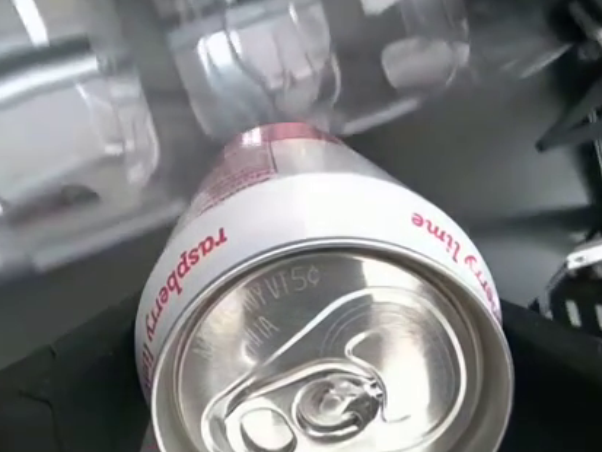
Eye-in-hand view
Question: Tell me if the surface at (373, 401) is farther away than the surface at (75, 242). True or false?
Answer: False.

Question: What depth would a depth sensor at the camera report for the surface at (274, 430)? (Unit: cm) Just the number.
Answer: 8

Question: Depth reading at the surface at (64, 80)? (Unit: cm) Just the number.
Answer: 28

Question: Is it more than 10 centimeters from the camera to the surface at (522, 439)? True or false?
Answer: False.

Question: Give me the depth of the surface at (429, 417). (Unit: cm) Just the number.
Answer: 8

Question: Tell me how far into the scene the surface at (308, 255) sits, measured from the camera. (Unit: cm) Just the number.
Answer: 7

